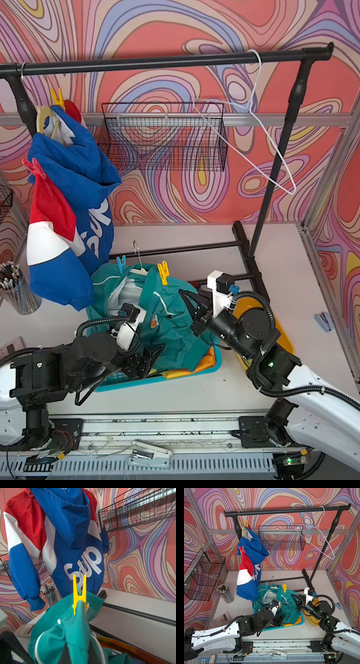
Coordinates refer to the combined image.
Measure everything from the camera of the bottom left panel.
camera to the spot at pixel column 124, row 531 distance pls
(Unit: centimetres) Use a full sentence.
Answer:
The camera sees the spot at pixel column 124, row 531 at a depth of 58.5cm.
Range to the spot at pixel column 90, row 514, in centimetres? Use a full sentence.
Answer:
From the lens, the spot at pixel column 90, row 514 is about 31.3cm away.
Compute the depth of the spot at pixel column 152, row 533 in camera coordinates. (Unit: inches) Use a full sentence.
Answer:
The distance between the lens and the spot at pixel column 152, row 533 is 20.1in.
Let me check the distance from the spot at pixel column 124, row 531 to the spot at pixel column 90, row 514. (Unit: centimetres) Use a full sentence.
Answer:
As the crow flies, the spot at pixel column 124, row 531 to the spot at pixel column 90, row 514 is 34.2cm.
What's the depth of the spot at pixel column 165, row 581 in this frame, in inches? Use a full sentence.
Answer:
The spot at pixel column 165, row 581 lies at roughly 21.6in from the camera.
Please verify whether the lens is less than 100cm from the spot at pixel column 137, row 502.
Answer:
yes
